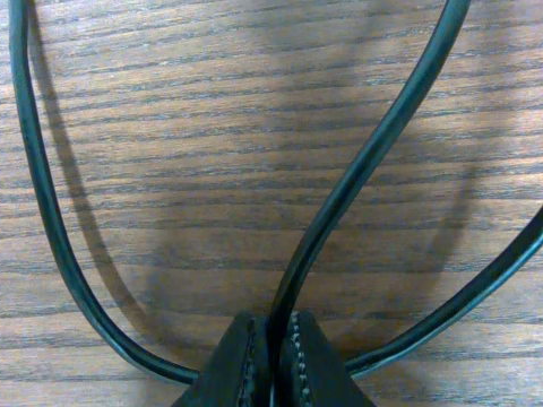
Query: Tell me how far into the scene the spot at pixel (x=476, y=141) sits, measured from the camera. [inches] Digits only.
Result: 3.9
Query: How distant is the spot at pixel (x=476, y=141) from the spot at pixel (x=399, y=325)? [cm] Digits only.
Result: 5.4
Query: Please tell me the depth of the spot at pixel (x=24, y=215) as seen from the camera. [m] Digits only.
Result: 0.113
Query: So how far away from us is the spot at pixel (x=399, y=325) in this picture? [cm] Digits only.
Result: 9.7
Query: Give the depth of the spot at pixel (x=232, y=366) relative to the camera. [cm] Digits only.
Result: 6.2
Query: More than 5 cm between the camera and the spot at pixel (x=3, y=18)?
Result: yes
